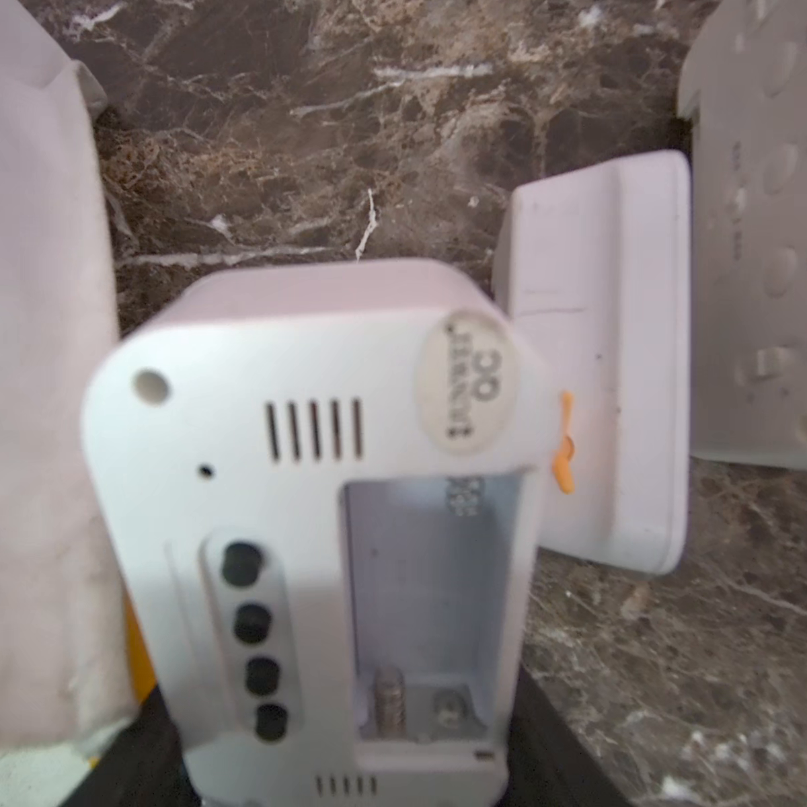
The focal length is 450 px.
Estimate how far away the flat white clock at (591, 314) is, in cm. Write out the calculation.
Actual size ≈ 9.4 cm
Opposite edges: (591, 167), (591, 559)
Apparent size = 559 - 167 = 392 px
Depth = focal length · actual size / apparent size = 450 · 9.4 / 392 = 10.8 cm
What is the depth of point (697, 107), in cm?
15.7
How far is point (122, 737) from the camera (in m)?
0.067
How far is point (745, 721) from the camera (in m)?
0.150
